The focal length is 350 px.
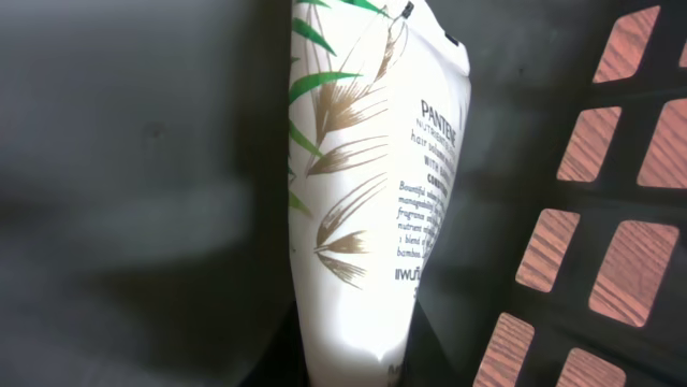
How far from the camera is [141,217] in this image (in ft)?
0.322

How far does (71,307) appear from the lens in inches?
3.69

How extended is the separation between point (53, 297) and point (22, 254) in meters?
0.014

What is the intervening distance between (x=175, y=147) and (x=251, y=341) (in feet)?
0.207

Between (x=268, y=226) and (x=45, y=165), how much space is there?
0.199 feet

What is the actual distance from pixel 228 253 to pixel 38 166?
0.177 ft

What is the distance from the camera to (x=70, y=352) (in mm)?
94

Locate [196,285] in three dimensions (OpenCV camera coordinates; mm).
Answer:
(-44, 27, 103)

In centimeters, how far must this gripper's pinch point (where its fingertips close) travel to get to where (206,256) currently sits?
4.4

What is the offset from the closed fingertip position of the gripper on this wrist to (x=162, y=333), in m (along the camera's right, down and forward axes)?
(-0.052, 0.007, 0.006)

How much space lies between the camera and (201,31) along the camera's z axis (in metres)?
0.101

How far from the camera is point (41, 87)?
0.090 meters

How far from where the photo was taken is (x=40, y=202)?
9.1 centimetres

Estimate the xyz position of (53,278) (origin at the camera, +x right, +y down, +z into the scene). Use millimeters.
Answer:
(-78, 22, 92)

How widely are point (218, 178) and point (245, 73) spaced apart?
3.3 cm

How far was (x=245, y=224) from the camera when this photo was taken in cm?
10.6

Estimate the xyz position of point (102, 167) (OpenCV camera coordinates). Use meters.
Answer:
(-0.067, -0.008, 0.095)

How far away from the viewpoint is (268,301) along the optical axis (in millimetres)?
110

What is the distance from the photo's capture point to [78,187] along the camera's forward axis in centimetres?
9.3
